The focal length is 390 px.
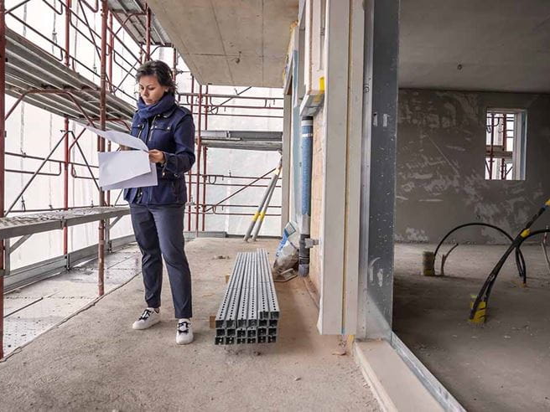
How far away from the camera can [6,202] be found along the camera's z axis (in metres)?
4.76

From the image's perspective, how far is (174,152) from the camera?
1976 millimetres

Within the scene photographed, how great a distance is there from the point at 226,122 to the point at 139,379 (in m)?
9.03

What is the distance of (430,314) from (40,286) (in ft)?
14.0

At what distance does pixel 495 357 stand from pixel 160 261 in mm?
1787

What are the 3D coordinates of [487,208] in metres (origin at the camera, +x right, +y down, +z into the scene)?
(3.86, 0.04, 7.04)

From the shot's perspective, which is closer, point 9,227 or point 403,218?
point 9,227

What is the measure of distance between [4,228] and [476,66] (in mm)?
6101

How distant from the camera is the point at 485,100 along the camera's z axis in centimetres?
700

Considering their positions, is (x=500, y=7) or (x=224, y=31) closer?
(x=500, y=7)

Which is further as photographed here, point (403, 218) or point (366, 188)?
point (403, 218)

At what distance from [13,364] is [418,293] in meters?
2.70

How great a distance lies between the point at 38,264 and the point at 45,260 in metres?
0.12

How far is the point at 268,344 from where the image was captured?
1.91 meters

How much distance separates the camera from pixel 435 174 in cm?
700

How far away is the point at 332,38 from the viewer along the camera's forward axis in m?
1.69

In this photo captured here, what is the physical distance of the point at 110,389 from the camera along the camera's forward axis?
1.47 m

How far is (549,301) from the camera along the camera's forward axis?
2.96 m

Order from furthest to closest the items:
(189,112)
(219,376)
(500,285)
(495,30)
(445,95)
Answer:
(445,95)
(495,30)
(500,285)
(189,112)
(219,376)

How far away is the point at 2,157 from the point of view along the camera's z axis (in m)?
2.69

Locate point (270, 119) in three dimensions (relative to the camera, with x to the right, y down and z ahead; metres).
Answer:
(-0.11, -2.21, 9.96)

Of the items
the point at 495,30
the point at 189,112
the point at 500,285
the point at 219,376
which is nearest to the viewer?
the point at 219,376

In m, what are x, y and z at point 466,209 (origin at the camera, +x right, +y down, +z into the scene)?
(3.47, 0.07, 7.02)
